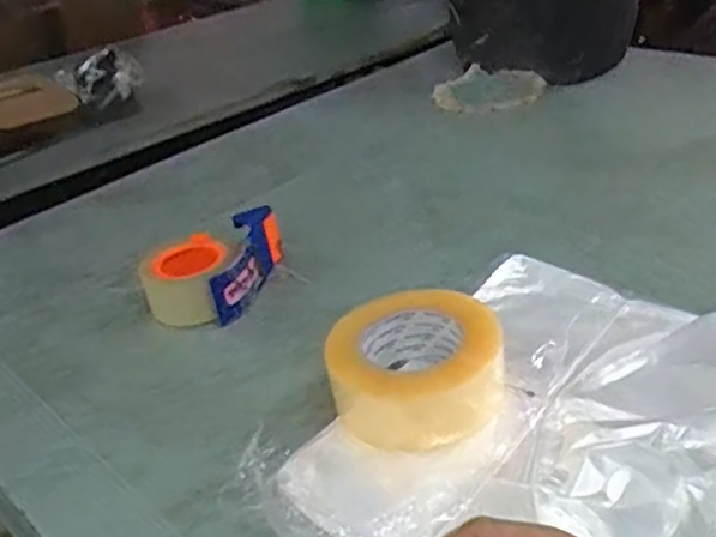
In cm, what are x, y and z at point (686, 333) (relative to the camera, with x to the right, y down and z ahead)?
(25.7, 5.1, 56.5)

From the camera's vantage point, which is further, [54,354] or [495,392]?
[54,354]

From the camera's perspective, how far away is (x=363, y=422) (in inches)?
21.25

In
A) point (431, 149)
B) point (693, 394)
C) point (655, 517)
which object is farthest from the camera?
point (431, 149)

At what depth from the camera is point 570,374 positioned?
22.12 inches

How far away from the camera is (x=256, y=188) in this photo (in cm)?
101.9

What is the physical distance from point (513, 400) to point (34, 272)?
2.182 feet

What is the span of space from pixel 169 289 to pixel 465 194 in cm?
38.9

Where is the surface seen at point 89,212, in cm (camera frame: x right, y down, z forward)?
(-41.6, -8.6, 113.3)

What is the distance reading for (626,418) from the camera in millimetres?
461

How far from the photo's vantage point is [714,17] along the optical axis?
227.1 cm

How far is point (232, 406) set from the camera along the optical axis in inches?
24.54

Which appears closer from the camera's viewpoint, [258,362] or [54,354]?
[258,362]

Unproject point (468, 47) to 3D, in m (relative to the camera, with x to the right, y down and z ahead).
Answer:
(0.208, -0.416, 1.364)

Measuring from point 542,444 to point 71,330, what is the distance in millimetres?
540

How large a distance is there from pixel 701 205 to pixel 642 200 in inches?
2.54

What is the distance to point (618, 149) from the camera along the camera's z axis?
98.7cm

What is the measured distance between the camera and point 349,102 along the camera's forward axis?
48.51 inches

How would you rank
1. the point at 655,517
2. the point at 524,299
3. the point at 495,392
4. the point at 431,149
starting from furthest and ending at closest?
the point at 431,149 > the point at 524,299 > the point at 495,392 > the point at 655,517

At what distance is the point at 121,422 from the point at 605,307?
44.0 centimetres

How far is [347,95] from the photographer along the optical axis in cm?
126.9

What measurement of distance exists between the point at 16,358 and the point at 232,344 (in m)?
0.228

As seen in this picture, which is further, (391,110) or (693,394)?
(391,110)
